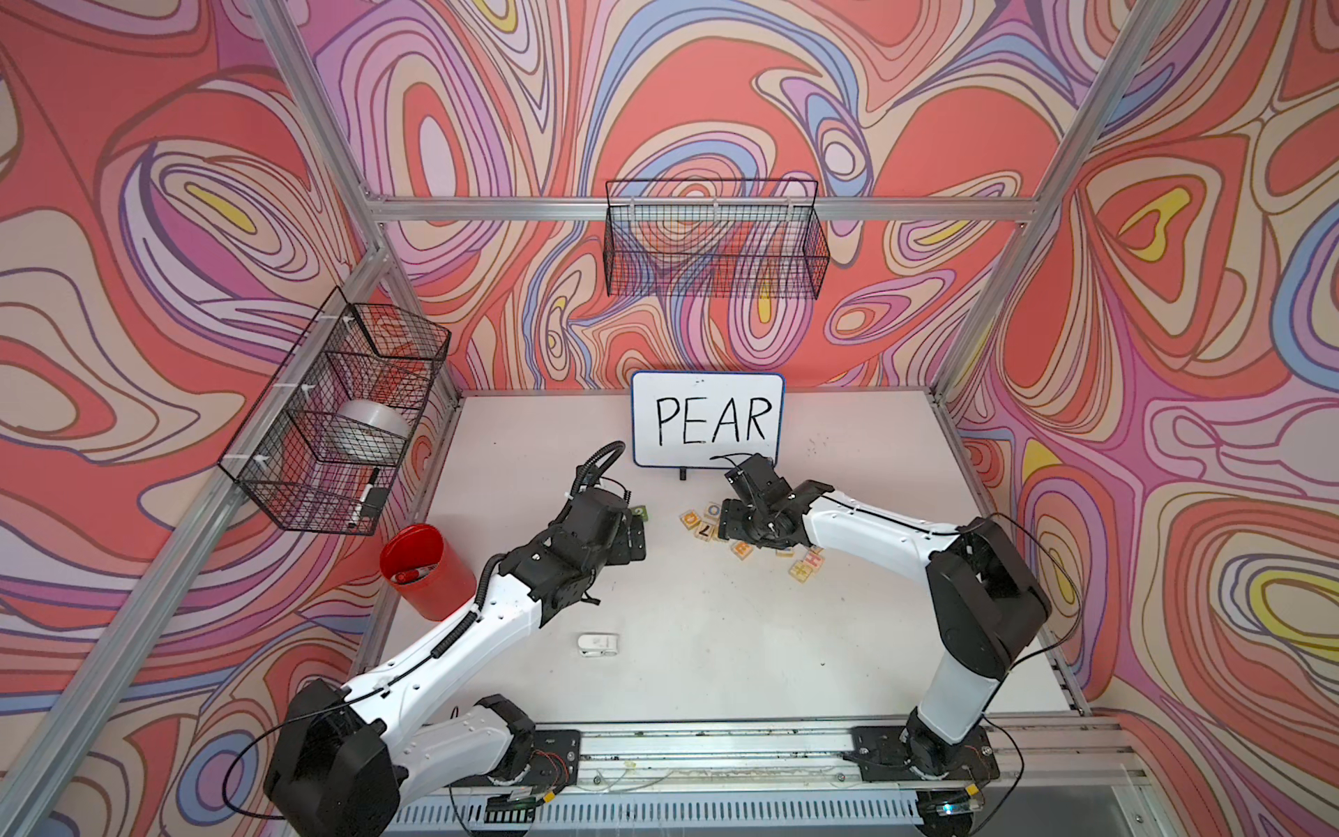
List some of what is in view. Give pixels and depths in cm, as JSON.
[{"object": "white tape roll in basket", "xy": [383, 431], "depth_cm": 71.3}, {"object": "red plastic cup", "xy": [416, 559], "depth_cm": 80.4}]
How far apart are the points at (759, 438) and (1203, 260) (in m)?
0.667
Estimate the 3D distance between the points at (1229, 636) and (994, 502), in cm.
47.5
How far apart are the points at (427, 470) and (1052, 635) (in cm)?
127.5
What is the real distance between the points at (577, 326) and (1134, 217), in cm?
96.6
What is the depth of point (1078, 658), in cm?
85.6
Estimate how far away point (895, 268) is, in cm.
103.1
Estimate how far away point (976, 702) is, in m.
0.564
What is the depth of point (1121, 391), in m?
0.758
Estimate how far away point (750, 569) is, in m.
0.940
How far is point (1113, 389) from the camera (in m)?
0.776
